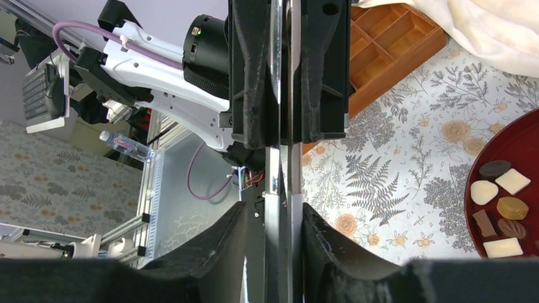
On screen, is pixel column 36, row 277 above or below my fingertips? Below.
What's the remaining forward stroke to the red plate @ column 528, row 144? 210 mm.
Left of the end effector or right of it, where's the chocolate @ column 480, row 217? Right.
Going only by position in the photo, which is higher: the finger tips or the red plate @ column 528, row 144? The red plate @ column 528, row 144.
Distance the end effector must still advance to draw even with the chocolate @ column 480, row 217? 125 mm.
